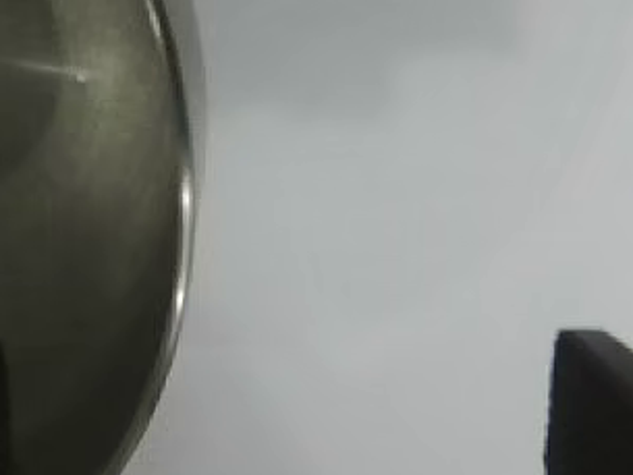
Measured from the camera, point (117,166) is 28.0 centimeters away.
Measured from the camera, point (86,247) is 28.4 centimeters away.
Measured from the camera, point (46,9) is 27.6 centimeters away.
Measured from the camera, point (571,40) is 25.3 centimeters away.
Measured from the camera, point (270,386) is 29.2 centimeters away.
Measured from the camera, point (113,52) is 27.3 centimeters away.
